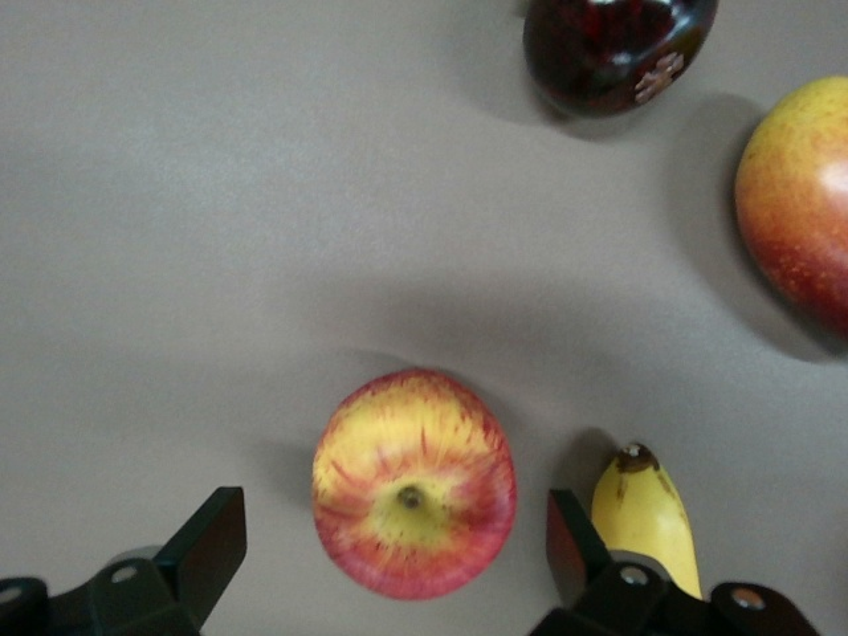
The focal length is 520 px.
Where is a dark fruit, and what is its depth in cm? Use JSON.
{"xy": [612, 48], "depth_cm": 15.9}
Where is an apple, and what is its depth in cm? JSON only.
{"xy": [414, 482], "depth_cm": 16.3}
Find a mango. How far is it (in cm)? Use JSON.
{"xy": [802, 199], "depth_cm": 17.2}
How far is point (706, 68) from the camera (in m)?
0.204
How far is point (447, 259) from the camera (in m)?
0.214
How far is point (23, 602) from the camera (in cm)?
9.5
